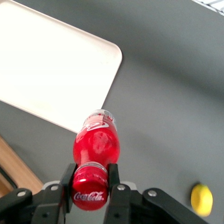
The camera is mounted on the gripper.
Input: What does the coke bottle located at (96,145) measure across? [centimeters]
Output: 3.8
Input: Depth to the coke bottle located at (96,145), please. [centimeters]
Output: 15.1
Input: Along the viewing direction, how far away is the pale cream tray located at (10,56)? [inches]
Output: 19.2
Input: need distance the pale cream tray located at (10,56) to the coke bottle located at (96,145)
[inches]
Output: 17.8
